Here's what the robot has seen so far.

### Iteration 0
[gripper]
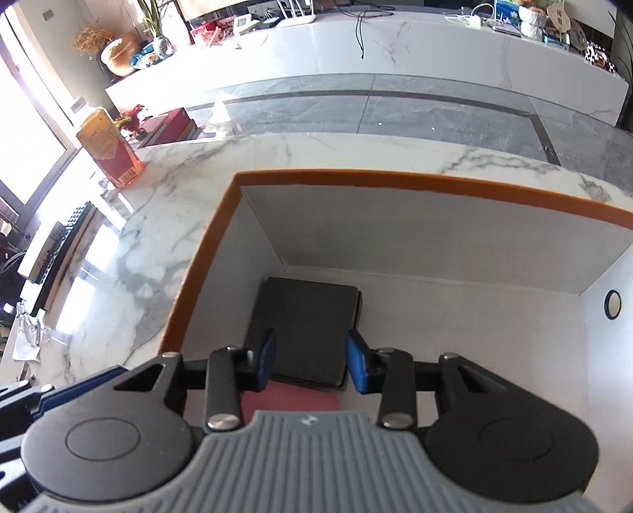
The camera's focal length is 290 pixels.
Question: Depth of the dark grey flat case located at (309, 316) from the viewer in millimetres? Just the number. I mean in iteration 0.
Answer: 207

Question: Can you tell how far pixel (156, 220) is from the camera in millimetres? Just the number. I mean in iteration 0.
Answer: 359


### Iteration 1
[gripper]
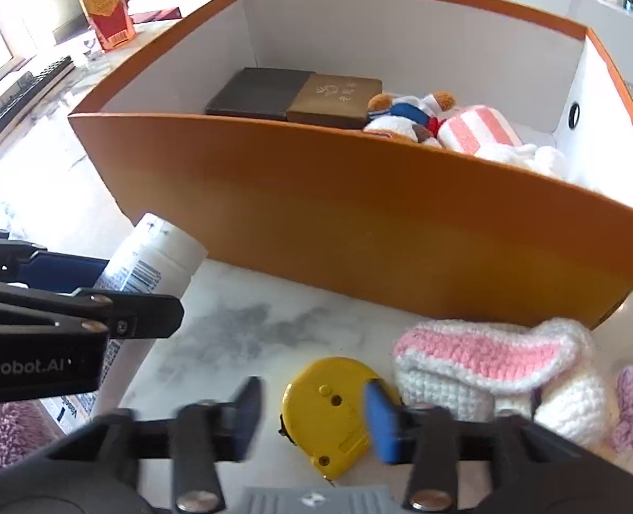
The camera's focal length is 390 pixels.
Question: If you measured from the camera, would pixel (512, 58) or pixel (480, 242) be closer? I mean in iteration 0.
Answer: pixel (480, 242)

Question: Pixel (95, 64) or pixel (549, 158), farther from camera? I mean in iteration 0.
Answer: pixel (95, 64)

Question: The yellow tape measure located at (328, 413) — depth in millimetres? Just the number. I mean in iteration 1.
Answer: 149

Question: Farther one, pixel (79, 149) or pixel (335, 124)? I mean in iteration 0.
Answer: pixel (79, 149)

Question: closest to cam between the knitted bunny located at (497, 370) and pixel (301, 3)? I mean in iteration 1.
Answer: knitted bunny located at (497, 370)

